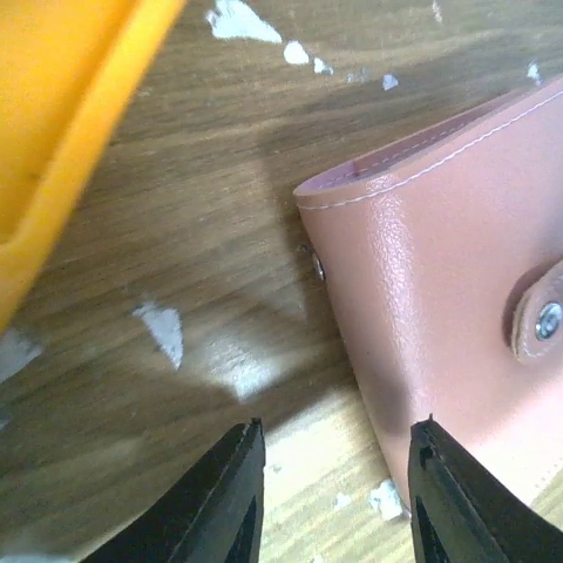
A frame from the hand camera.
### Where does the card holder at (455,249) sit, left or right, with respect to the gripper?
To bring the tool in line with the card holder at (455,249), nudge it right.

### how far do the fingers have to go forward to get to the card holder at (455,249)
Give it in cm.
Looking down the gripper's axis, the fingertips are behind the card holder at (455,249) by 1.5 centimeters.

